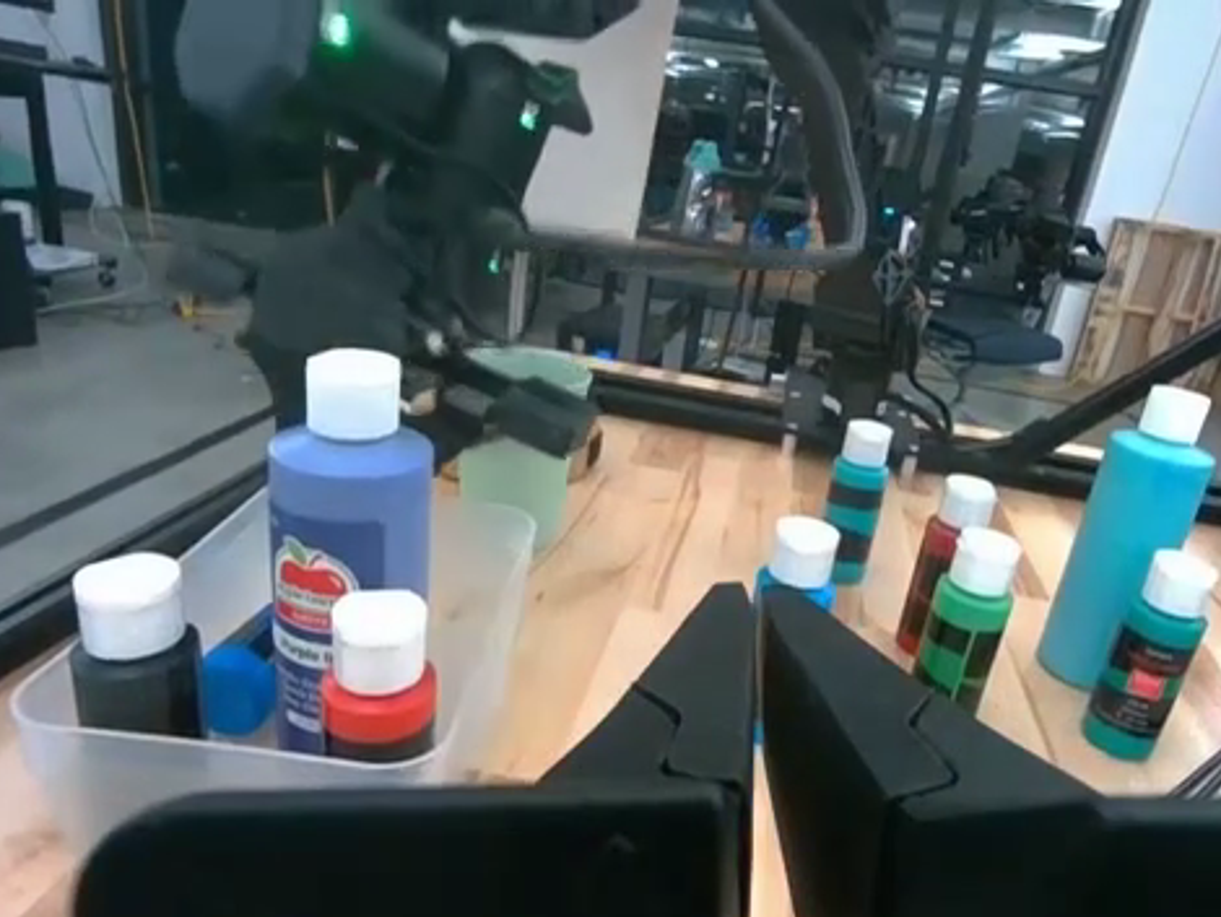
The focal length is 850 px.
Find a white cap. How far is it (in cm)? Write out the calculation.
Location: (128, 588)
Endpoints: (124, 557), (134, 658)
Apparent size = √((134 - 124)² + (658 - 557)²) = 101 px
Actual size ≈ 3.0 cm
Distance = focal length × actual size / apparent size = 850 × 3.0 / 101 = 25.2 cm
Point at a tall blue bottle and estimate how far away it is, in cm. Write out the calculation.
Location: (346, 463)
Endpoints: (271, 553), (427, 553)
Apparent size = 427 - 271 = 156 px
Actual size ≈ 4.7 cm
Distance = focal length × actual size / apparent size = 850 × 4.7 / 156 = 25.6 cm
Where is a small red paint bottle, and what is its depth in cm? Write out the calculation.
Location: (383, 676)
Endpoints: (380, 590), (380, 762)
Apparent size = 762 - 590 = 172 px
Actual size ≈ 5.0 cm
Distance = focal length × actual size / apparent size = 850 × 5.0 / 172 = 24.7 cm
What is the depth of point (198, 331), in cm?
379.9
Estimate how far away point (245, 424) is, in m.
2.927
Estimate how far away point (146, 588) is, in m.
0.248
